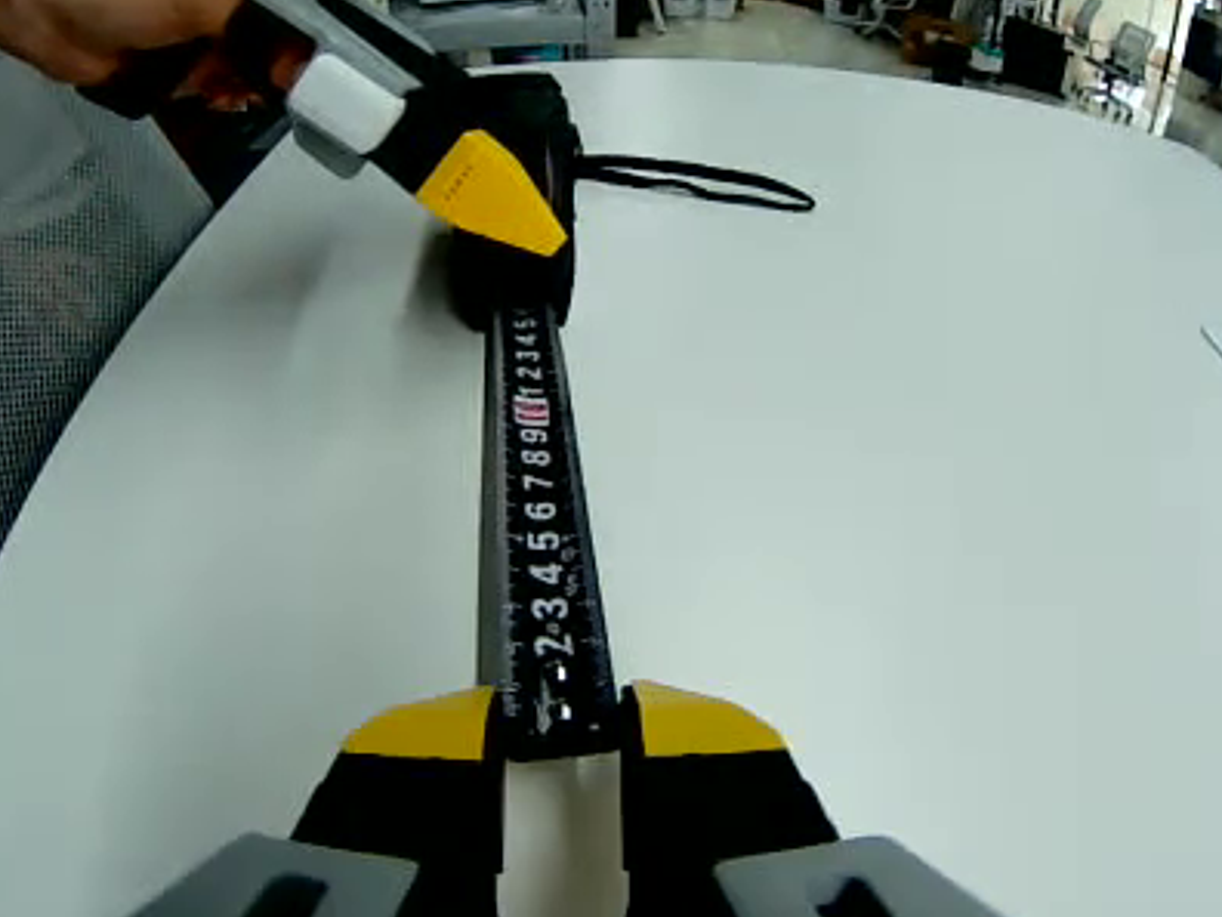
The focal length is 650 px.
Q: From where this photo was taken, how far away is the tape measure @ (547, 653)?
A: Roughly 12.4 cm.
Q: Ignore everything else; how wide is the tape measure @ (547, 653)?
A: Roughly 2.4 cm.
